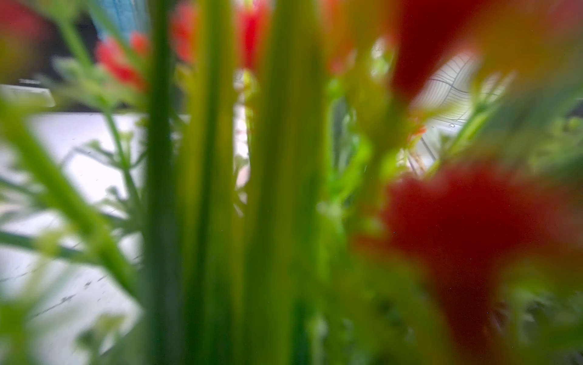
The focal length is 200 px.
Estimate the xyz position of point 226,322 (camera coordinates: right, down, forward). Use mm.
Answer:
(-19, 43, 64)

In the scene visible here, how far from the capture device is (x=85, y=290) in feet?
0.410

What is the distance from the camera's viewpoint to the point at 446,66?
0.067 metres

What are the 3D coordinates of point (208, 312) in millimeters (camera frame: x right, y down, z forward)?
(-25, 39, 63)

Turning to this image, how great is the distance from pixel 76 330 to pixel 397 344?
16.1cm

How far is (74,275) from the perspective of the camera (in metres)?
0.129

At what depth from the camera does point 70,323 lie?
114mm

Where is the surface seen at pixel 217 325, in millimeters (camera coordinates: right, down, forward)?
(-22, 43, 64)

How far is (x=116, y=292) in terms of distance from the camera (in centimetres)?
12.7

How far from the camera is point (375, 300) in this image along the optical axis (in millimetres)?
67

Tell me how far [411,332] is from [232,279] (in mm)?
58

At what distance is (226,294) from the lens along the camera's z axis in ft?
0.211

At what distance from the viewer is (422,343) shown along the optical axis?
0.063 m

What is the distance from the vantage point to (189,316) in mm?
62
